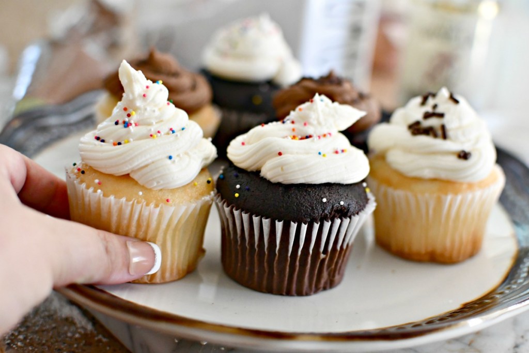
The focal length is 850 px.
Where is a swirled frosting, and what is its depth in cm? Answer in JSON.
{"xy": [304, 147], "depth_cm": 37.4}
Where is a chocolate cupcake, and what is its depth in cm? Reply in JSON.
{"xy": [293, 200], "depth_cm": 36.8}
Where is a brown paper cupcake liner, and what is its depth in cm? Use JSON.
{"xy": [286, 250], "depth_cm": 37.7}
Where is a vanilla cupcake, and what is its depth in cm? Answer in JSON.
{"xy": [147, 175], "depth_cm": 36.5}
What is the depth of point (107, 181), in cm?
36.9
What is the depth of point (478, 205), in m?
0.419
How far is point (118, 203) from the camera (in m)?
0.364
